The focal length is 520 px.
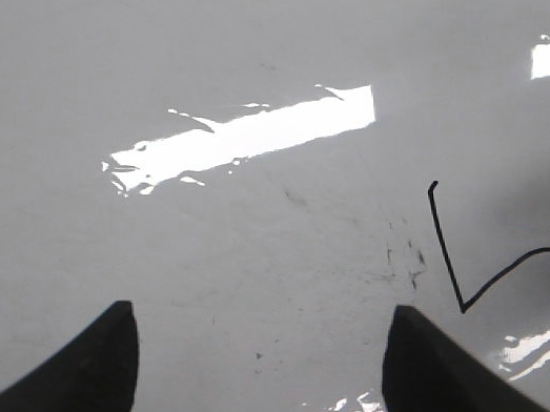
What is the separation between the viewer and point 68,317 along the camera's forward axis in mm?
200

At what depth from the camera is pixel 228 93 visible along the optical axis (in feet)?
0.823

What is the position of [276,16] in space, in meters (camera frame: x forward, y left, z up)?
(0.275, -0.001, 0.101)

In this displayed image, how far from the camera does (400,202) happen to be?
0.245 metres

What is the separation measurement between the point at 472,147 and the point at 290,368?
0.473 ft

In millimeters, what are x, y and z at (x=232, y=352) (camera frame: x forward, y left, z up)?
(207, 17, -58)

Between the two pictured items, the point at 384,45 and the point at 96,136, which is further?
the point at 384,45

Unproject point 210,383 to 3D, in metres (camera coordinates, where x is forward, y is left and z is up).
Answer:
(0.201, 0.025, -0.068)

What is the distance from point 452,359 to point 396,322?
0.057 ft

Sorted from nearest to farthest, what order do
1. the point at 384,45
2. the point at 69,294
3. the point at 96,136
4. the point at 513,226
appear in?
the point at 69,294
the point at 96,136
the point at 513,226
the point at 384,45

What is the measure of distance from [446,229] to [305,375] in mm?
95

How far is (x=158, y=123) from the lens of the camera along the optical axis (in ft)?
0.780

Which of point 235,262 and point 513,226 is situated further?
point 513,226

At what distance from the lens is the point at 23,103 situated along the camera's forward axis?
9.09 inches

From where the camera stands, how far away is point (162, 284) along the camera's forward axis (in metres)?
0.211

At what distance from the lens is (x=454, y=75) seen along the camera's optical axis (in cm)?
28.1

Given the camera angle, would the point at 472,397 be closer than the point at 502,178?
Yes

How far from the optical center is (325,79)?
0.264 m

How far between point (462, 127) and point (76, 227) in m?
0.193

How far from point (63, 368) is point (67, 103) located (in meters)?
0.178

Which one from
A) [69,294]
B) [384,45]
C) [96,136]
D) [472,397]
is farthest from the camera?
[384,45]

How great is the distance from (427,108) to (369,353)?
12.9 cm

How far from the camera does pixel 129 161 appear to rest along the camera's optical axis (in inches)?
8.99
